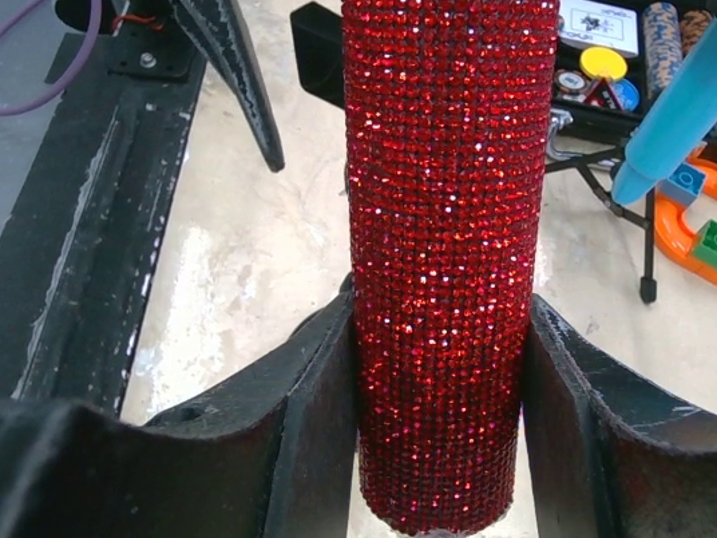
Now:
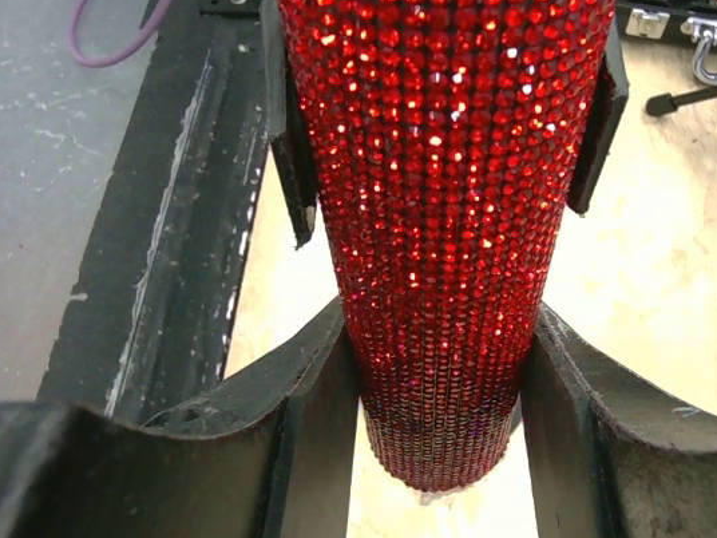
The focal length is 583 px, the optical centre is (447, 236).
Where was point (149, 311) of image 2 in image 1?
[45, 348]
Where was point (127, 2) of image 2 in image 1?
[32, 56]
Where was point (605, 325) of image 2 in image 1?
hidden
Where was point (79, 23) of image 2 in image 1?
out of view
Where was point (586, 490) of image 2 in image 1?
on the gripper
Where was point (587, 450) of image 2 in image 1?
on the gripper
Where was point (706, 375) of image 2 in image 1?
hidden
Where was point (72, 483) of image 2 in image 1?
on the gripper
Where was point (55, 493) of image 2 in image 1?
on the gripper
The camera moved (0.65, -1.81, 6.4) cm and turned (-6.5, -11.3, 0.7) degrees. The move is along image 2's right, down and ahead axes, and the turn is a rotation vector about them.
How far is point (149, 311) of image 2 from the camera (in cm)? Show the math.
Same point in image 1: (45, 348)
Lens distortion: small
With the camera's turn undone = (45, 348) rotated by (6.5, 11.3, -0.7) degrees = (201, 276)
Parallax in x = 201 - 149 = 52 px
Pixels from centre = 201 - 447 = -246 px
Depth = (focal length * move right - pixels from centre * move ahead) / parallax = (583 * 0.65 - (-246) * 6.4) / 52 = (378.95 - (-1574.4)) / 52 = 1953.35 / 52 = 37.6 cm
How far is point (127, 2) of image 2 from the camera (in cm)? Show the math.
Same point in image 1: (32, 56)
Lens distortion: small
With the camera's turn undone = (32, 56) rotated by (6.5, 11.3, -0.7) degrees = (171, 9)
Parallax in x = 171 - 127 = 44 px
Pixels from centre = 171 - 447 = -276 px
Depth = (focal length * move right - pixels from centre * move ahead) / parallax = (583 * 0.65 - (-276) * 6.4) / 44 = (378.95 - (-1766.4)) / 44 = 2145.35 / 44 = 48.8 cm
